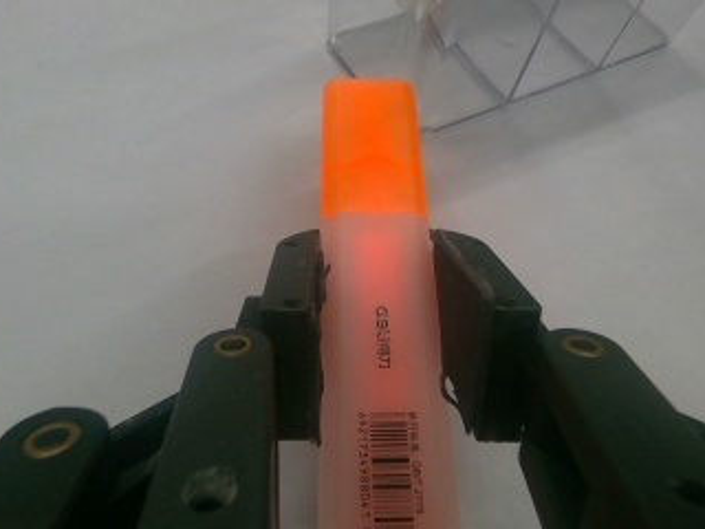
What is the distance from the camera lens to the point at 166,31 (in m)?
0.176

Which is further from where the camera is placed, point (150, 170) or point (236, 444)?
point (150, 170)

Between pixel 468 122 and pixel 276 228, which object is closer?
pixel 276 228

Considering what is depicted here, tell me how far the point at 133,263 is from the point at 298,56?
0.098m

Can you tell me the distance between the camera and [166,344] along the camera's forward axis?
0.118m

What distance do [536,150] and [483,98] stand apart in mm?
25

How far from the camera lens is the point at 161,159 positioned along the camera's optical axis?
14.6 cm

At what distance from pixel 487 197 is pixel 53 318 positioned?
12.8 cm

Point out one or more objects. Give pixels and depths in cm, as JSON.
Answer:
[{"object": "orange highlighter", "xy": [373, 221], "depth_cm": 8.9}]

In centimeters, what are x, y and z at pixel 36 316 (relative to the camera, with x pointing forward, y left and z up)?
(11.9, 8.2, -1.3)

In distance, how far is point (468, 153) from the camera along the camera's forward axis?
0.158 meters

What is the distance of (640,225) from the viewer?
14.9 centimetres

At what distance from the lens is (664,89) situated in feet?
0.593

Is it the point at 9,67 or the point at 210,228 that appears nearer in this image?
the point at 210,228

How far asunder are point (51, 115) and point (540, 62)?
0.161 m

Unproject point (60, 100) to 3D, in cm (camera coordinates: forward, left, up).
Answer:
(15.5, 9.9, 5.6)

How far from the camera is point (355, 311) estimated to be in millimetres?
83

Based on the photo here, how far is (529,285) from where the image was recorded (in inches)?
5.31
